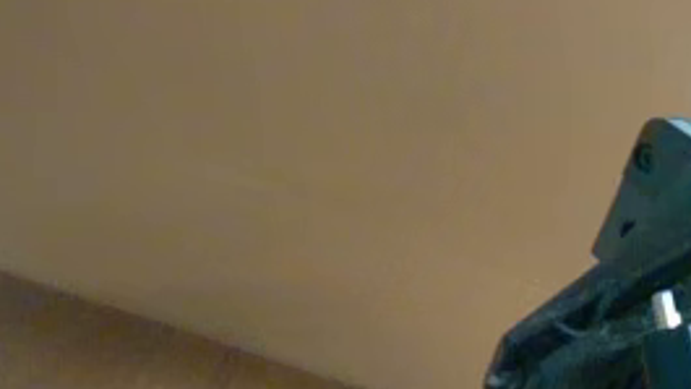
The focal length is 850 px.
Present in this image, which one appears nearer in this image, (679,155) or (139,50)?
(679,155)

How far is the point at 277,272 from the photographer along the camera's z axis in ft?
2.991

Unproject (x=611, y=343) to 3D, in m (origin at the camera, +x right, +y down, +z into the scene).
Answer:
(0.050, 0.028, 0.153)

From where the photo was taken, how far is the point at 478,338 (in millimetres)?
893

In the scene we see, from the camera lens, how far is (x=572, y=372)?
15.1 centimetres

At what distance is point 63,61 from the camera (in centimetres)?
89.1

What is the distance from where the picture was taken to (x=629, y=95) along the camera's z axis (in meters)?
0.788

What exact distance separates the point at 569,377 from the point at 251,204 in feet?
2.481

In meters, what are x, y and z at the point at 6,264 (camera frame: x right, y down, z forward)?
(-0.344, 0.078, 0.964)

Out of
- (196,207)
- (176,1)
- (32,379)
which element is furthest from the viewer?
(196,207)

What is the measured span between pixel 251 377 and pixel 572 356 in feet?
2.535

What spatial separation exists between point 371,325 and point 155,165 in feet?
0.881

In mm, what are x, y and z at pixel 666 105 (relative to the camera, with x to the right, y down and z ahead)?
(306, -87, 783)

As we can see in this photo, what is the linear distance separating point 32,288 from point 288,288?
0.853 ft

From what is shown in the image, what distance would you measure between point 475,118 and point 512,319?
0.217m

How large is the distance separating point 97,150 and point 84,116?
0.034m

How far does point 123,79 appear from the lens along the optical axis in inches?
34.79

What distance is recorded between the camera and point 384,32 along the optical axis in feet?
2.690

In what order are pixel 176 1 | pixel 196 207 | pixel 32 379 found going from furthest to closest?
pixel 196 207, pixel 176 1, pixel 32 379

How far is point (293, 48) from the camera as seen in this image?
2.762 feet

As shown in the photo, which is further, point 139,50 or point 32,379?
point 139,50

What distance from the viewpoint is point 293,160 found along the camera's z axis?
87.3cm
